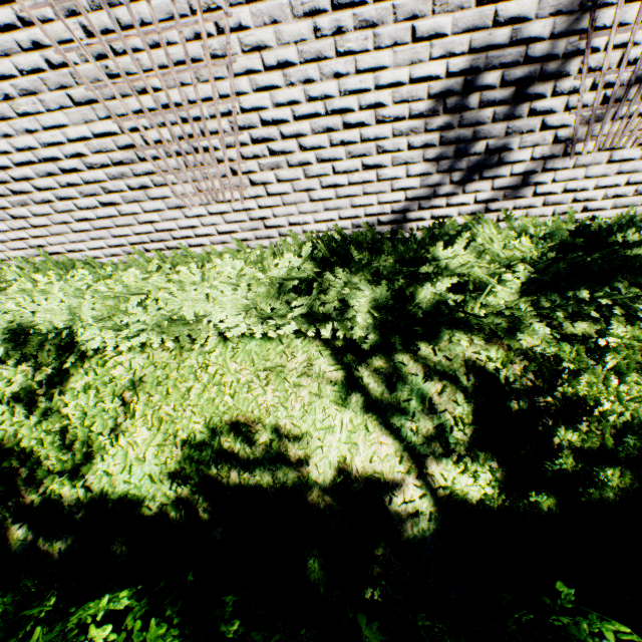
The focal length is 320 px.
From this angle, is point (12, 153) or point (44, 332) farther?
point (44, 332)

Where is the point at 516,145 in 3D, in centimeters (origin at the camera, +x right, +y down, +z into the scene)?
(160, -144, 264)

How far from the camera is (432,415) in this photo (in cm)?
283

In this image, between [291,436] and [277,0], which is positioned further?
[291,436]

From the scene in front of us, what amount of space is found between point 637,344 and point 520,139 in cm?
206

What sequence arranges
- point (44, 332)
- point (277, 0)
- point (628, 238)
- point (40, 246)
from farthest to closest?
1. point (40, 246)
2. point (44, 332)
3. point (628, 238)
4. point (277, 0)

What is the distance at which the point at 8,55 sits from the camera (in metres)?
2.27

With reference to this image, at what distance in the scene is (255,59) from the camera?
2.25 metres

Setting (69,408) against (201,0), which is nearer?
(201,0)

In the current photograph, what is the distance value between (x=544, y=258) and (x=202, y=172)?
2.99 meters

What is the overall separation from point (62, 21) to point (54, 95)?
1.79ft

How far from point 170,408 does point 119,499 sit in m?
1.00

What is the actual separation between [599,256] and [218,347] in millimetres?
3573

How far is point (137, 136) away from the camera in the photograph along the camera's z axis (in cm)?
266

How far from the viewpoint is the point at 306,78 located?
2.33m

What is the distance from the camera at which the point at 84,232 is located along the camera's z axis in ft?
11.2

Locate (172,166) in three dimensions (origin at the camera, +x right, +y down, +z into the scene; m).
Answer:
(-1.32, -1.37, 2.84)

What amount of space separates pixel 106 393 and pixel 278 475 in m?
2.09

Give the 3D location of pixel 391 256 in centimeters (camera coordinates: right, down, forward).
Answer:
(65, -59, 293)

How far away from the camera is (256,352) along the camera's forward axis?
338 cm

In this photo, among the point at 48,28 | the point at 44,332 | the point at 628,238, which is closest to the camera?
the point at 48,28

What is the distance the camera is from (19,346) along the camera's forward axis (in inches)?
132

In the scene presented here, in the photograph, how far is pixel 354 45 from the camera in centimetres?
218
